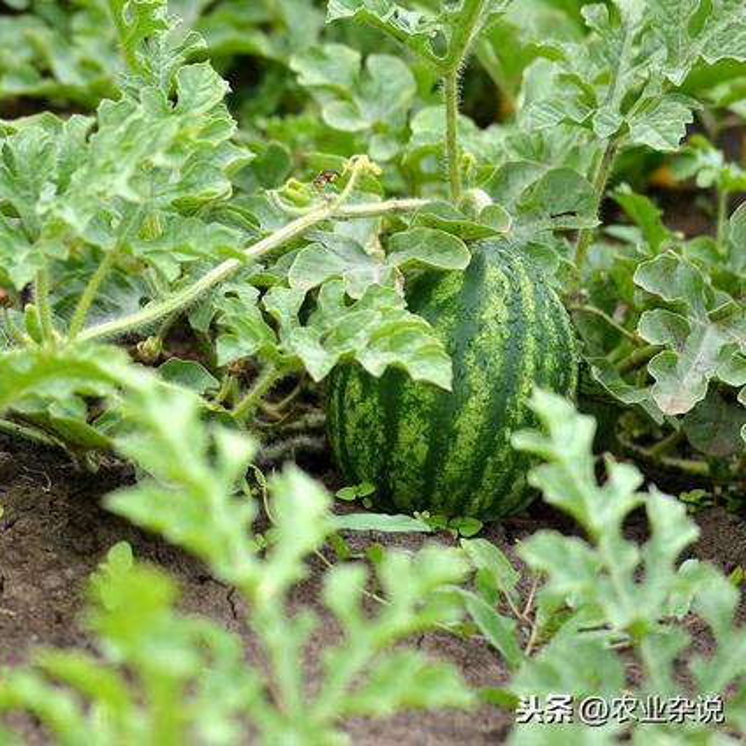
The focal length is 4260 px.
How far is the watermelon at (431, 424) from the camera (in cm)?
329.0
